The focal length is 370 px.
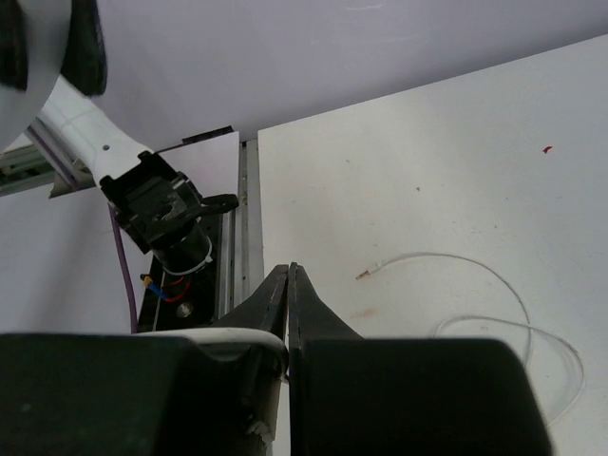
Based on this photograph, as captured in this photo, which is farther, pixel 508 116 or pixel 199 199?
pixel 508 116

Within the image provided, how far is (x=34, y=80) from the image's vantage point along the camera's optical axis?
0.332ft

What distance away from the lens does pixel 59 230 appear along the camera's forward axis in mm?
608

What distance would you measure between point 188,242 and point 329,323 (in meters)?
0.360

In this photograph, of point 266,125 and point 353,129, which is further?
point 266,125

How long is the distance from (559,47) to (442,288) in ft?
1.755

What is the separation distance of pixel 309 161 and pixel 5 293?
485 mm

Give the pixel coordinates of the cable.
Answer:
(483, 265)

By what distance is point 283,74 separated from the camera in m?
0.632

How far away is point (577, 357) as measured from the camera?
0.981 feet

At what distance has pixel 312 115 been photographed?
0.692m

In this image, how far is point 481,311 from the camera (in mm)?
346

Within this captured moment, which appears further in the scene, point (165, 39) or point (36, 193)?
point (36, 193)

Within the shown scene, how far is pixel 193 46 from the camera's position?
585mm

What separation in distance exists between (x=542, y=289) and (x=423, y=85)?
1.503ft

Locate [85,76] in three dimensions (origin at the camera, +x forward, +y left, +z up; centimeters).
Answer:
(10.8, 6.5, 4.6)

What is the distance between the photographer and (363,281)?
0.399 metres

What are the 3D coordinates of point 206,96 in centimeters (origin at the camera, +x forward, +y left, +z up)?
(64.5, 17.0, 23.9)
